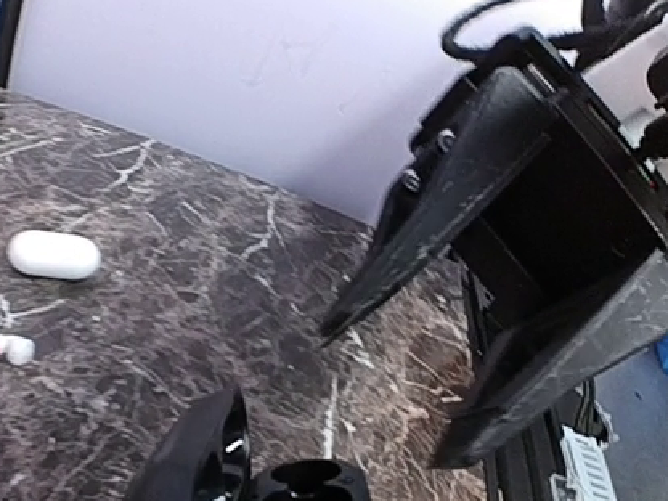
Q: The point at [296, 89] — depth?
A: 688 mm
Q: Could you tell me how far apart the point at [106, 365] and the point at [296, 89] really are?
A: 480 mm
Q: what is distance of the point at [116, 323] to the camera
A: 341 mm
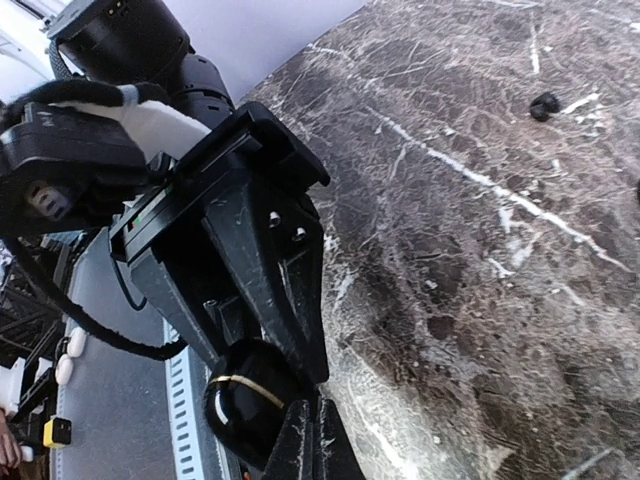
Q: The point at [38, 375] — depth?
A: 536 mm
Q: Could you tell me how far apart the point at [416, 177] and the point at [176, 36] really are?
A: 194 mm
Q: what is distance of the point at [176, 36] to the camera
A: 145 mm
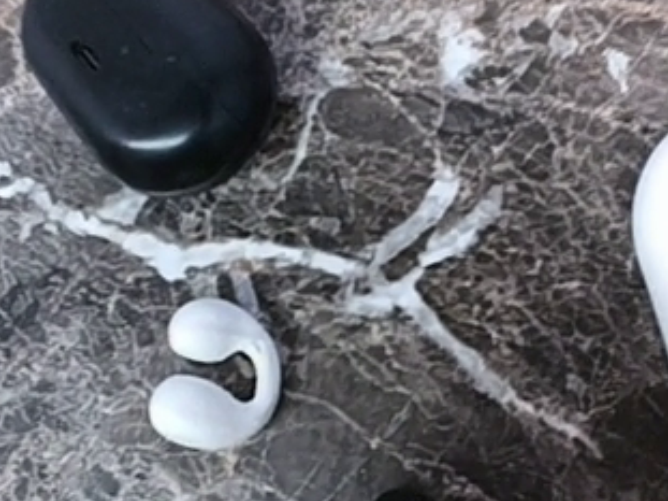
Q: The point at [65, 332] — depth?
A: 149 mm
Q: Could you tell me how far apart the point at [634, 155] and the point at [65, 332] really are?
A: 119 mm
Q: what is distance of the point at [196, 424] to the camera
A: 125 mm
